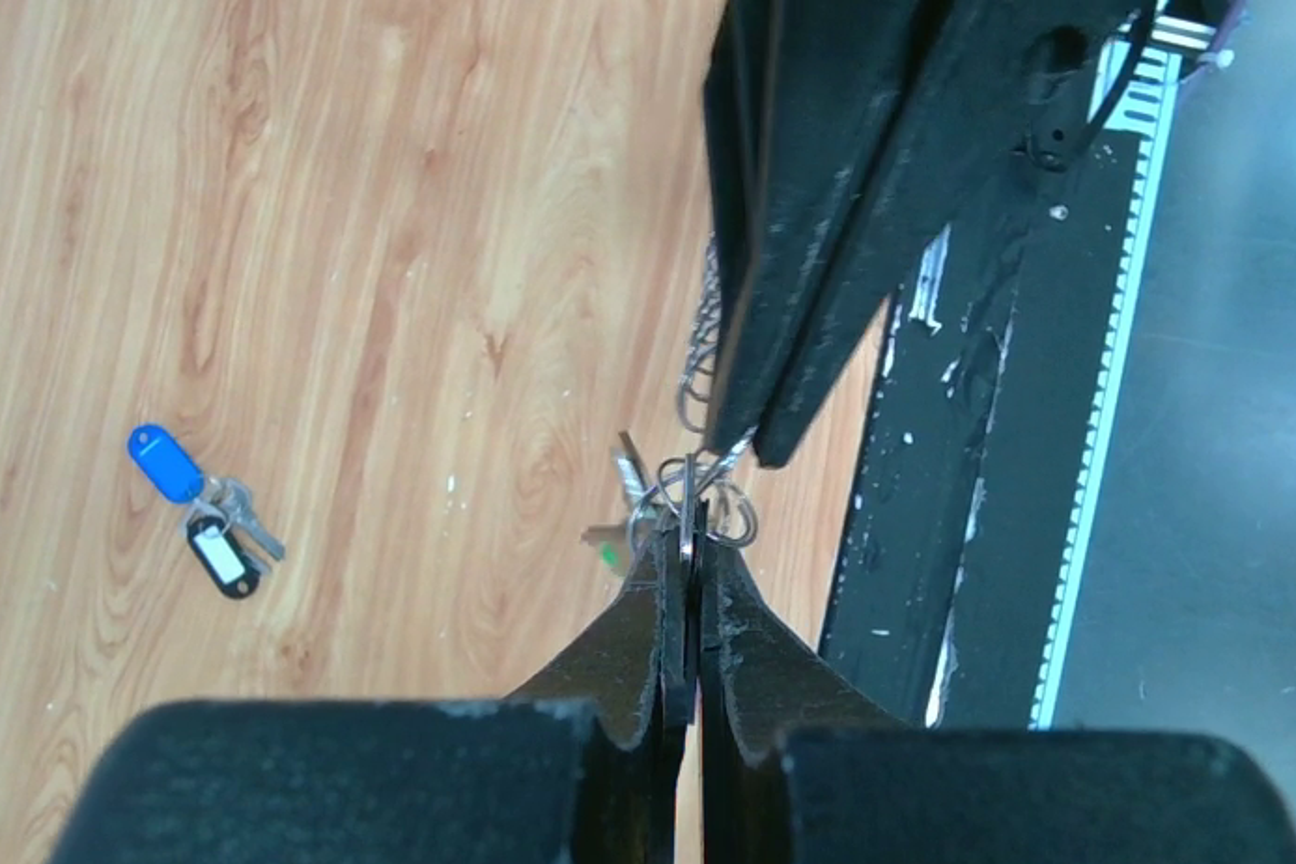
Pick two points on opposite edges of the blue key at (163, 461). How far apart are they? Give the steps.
Actual span ≈ 5.0 cm
Endpoints: (135, 429), (195, 498)
Apparent span = √((195 - 135)² + (498 - 429)²) = 91 px
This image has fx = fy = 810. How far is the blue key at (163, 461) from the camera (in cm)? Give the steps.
Distance from the camera = focal length · actual span / apparent span = 810 · 5.0 / 91 = 44.5 cm
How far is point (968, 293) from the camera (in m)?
0.441
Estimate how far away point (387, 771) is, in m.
0.032
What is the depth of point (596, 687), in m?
0.080
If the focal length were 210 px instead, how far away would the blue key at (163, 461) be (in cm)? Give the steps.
Distance from the camera = focal length · actual span / apparent span = 210 · 5.0 / 91 = 11.5 cm
